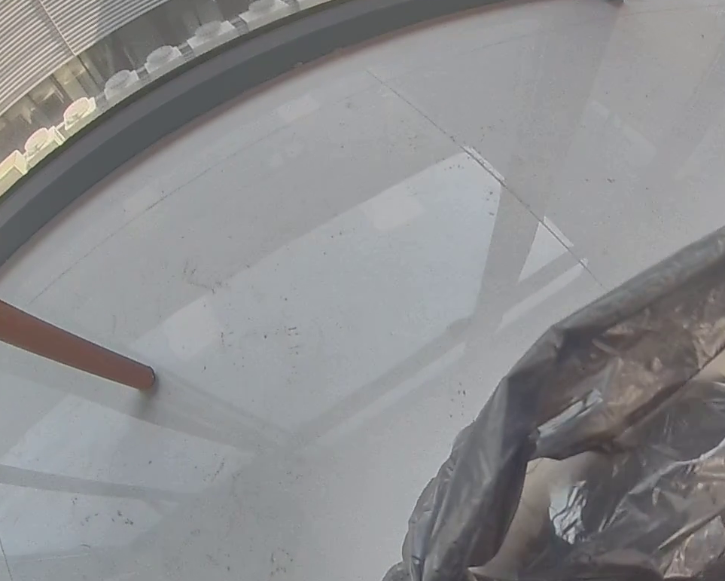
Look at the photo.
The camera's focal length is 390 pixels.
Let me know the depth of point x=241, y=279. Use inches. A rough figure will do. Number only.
17
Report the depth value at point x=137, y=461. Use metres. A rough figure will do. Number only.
0.35
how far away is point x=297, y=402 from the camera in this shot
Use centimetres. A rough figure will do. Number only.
35
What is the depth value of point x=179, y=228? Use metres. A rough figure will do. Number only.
0.48
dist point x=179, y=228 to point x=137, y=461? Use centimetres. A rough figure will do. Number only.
28
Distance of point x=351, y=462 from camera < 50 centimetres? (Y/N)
Y
